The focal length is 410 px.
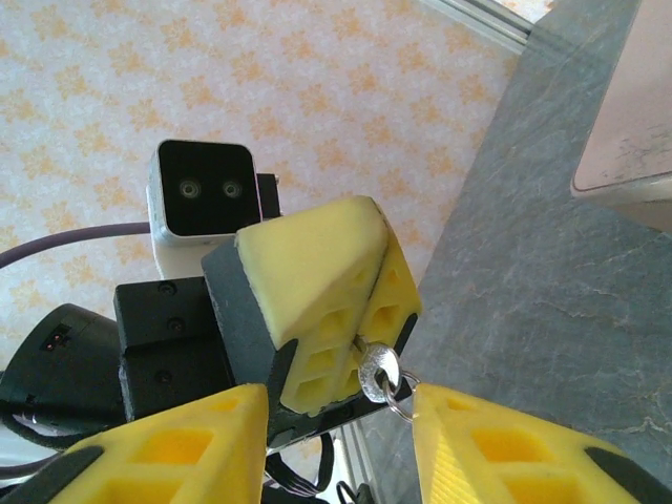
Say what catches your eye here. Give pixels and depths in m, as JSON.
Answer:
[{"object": "small silver key", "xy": [377, 368], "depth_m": 0.123}]

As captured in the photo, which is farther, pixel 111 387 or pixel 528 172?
pixel 528 172

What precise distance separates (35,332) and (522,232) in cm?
42.1

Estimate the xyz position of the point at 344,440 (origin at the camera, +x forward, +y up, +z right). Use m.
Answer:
(0.701, -0.329, 0.008)

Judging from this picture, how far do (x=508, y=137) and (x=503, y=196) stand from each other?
0.111m

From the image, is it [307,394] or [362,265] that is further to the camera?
[307,394]

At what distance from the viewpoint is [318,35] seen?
0.697 m

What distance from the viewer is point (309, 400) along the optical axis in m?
0.119

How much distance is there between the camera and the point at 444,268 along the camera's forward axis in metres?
0.595

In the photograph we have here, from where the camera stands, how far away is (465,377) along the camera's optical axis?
0.428m

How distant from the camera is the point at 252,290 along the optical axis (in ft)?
0.345

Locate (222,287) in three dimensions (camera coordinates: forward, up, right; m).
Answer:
(0.124, -0.012, -0.036)

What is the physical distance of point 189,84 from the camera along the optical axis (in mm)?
682

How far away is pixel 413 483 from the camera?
1.442ft

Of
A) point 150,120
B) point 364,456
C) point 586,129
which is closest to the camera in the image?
point 586,129

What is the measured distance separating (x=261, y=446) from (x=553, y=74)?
58.2 cm

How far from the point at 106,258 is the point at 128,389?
2.099 feet

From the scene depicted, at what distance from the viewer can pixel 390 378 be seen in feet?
0.409
